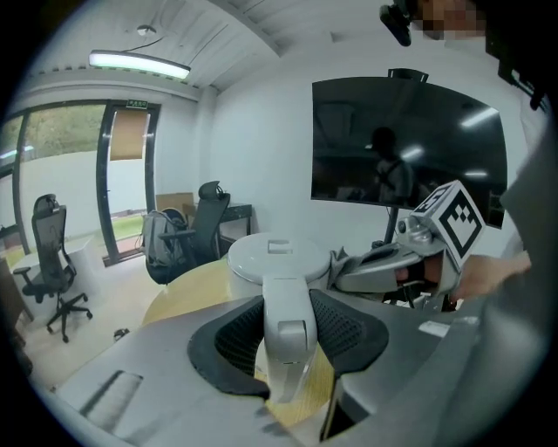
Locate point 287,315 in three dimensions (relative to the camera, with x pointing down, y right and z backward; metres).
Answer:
(0.064, 0.004, -0.082)

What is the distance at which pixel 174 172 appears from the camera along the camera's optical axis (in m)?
1.715

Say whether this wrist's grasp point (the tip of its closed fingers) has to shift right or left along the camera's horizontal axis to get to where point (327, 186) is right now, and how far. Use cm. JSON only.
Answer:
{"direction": "right", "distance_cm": 22.8}

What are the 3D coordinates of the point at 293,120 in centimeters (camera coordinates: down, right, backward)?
(-100.0, 11.1, -106.3)

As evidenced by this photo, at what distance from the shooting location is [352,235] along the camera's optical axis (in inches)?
40.02

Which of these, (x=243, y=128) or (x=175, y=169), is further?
(x=175, y=169)

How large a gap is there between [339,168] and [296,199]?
2.135 ft

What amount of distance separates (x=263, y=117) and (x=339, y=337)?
1.718 metres

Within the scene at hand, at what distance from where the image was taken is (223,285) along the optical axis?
40.9 cm

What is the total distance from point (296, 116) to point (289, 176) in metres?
0.598

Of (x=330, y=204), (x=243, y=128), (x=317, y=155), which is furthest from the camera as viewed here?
(x=243, y=128)

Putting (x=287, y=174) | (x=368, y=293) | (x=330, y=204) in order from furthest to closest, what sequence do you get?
(x=287, y=174) → (x=330, y=204) → (x=368, y=293)

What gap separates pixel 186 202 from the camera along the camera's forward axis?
1.851m

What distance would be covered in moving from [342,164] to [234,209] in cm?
109.4

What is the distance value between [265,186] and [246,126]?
2.721 feet

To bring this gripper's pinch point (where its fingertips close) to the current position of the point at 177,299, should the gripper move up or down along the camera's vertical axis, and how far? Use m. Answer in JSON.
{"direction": "down", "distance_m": 0.181}

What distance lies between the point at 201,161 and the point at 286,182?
150.5 centimetres

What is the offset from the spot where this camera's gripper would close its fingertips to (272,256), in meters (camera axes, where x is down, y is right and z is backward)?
(-0.022, -0.017, -0.018)

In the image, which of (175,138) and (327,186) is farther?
(175,138)

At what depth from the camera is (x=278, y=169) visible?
1.257m

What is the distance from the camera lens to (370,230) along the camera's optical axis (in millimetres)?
931

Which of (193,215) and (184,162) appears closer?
(193,215)

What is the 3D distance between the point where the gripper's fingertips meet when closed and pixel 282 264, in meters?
0.019

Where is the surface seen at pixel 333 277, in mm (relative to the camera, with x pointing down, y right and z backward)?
(65, 64, -149)

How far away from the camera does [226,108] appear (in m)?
1.487

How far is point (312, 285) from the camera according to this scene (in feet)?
0.375

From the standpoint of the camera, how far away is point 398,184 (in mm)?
483
